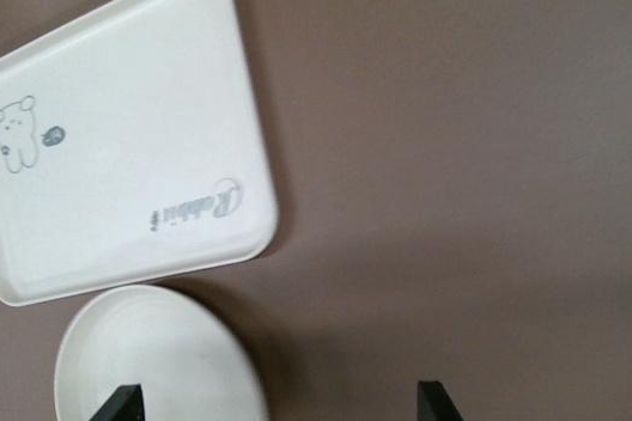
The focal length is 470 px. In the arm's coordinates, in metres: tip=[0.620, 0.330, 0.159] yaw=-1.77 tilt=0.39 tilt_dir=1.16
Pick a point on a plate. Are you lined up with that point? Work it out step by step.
Plate: at (211, 412)
Going straight down, the gripper lands at: (379, 304)
Offset right in the image ~ -0.125 m
Offset up in the image ~ -0.087 m
Image right, in the arm's axes = (cos(yaw), sin(yaw)) = (cos(-1.77), sin(-1.77)) = (-0.198, -0.980)
Image up, in the arm's axes = (-sin(yaw), cos(yaw)) = (0.980, -0.198)
Move = offset right * image right + offset up * image up = -0.125 * (-0.198, -0.980) + (-0.087) * (0.980, -0.198) = (-0.061, 0.140) m
Goal = tip + move = (0.620, 0.330) + (-0.061, 0.140) = (0.559, 0.470) m
Length of the move = sqrt((-0.061)**2 + 0.140**2) = 0.153 m
Lined up (within 0.02 m)? 0.153 >= 0.02, so no
